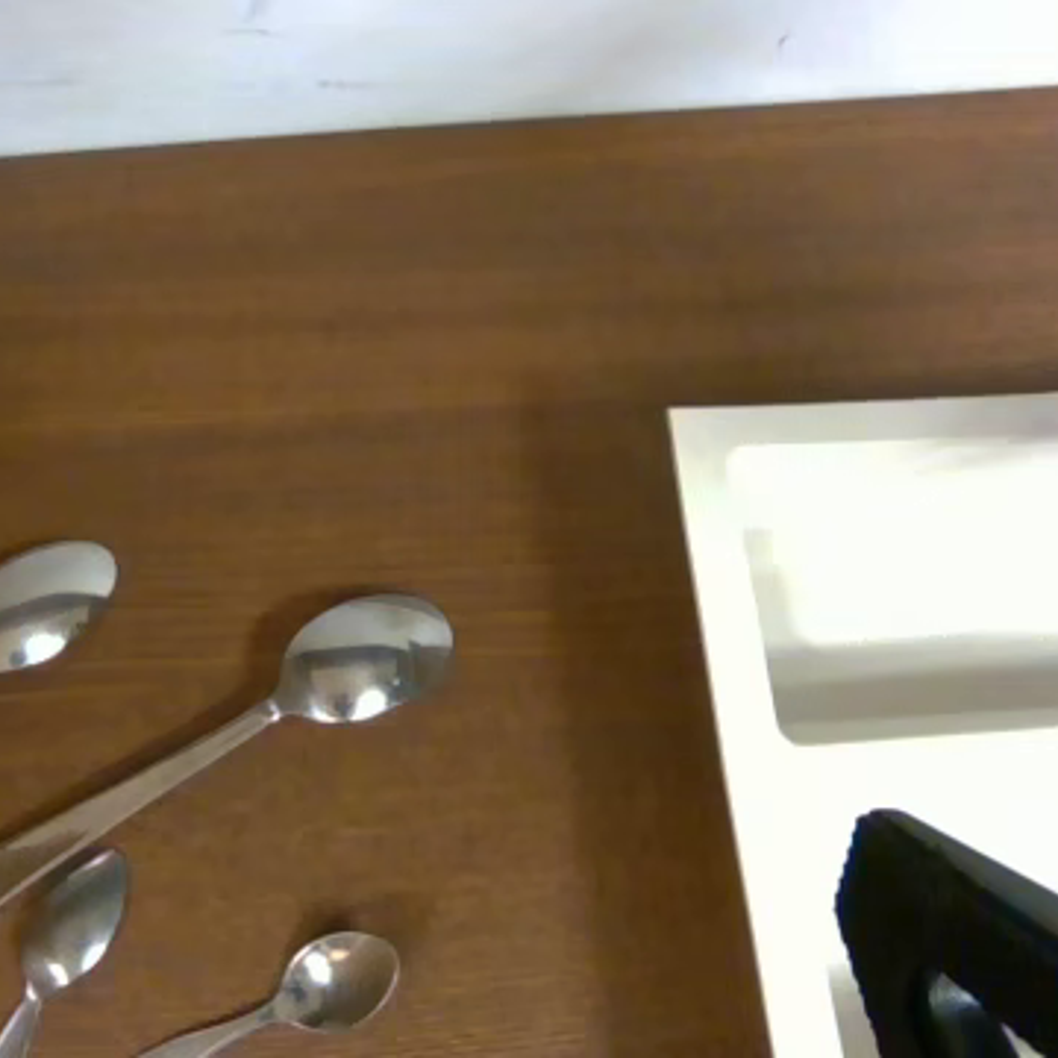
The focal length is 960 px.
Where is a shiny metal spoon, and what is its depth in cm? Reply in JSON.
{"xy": [80, 912], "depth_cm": 30.5}
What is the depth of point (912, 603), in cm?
34.6
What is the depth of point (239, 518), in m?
0.362
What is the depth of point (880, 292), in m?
0.402
